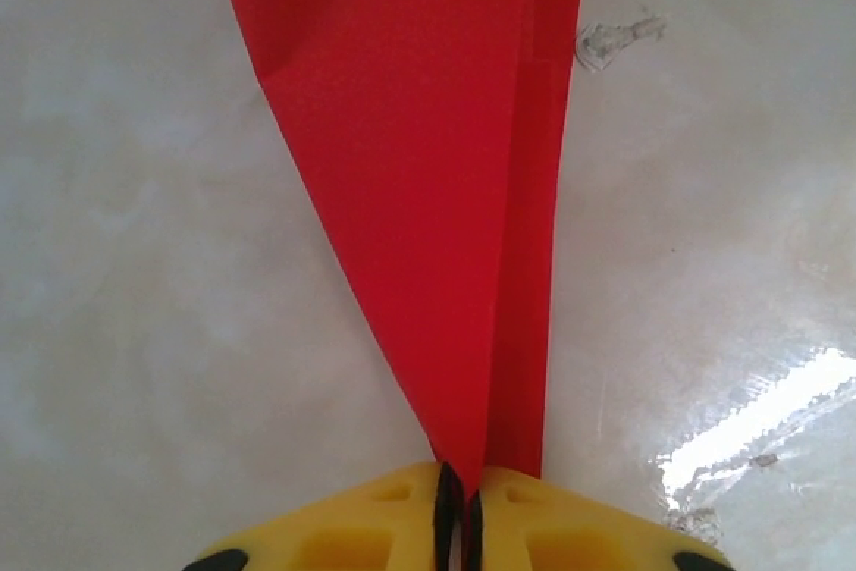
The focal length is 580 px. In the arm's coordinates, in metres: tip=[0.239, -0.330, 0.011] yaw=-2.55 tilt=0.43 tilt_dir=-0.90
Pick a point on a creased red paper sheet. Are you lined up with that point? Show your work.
Creased red paper sheet: at (410, 49)
Going straight down, the gripper lands at: (459, 493)
Gap right in the image ≈ -0.008 m
Gap up in the image ≈ 0.071 m
Image right, in the arm's axes = (cos(yaw), sin(yaw)) = (cos(-2.55), sin(-2.55)) = (-0.830, -0.558)
Image up, in the arm's axes = (-sin(yaw), cos(yaw)) = (0.558, -0.830)
Move = gap right × image right + gap up × image up = -0.008 × (-0.830, -0.558) + 0.071 × (0.558, -0.830) = (0.046, -0.054) m
Goal = tip + move = (0.239, -0.330) + (0.046, -0.054) = (0.285, -0.384) m
Length of the move = √(0.046² + (-0.054)²) = 0.071 m
Lined up (within 0.02 m)? 0.071 ≥ 0.02, so no
